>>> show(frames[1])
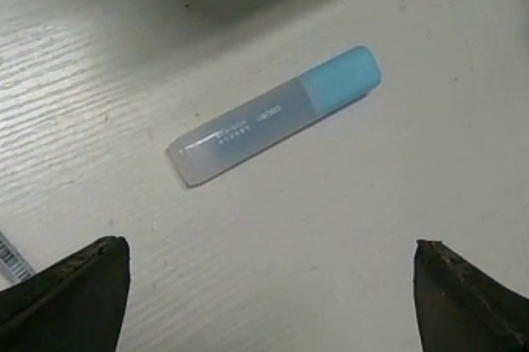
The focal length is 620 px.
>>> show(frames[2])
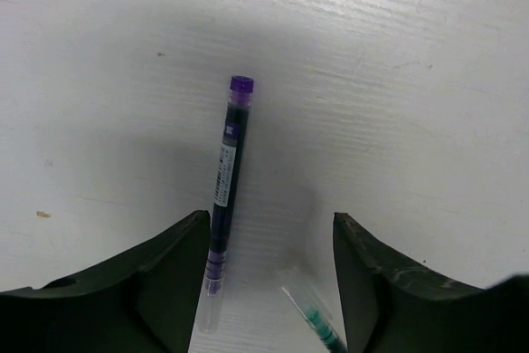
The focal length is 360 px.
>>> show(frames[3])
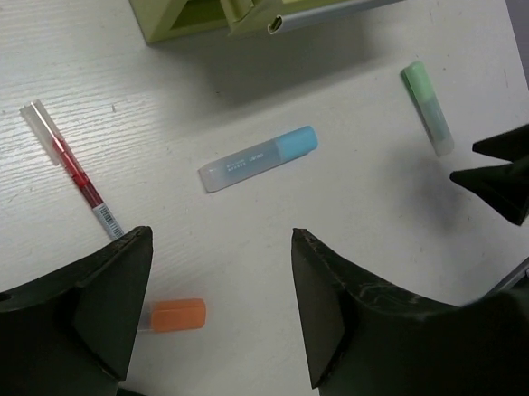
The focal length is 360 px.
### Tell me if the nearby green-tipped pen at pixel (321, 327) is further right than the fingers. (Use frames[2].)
Yes.

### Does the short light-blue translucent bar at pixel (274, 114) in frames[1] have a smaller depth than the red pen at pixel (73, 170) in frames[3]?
No.

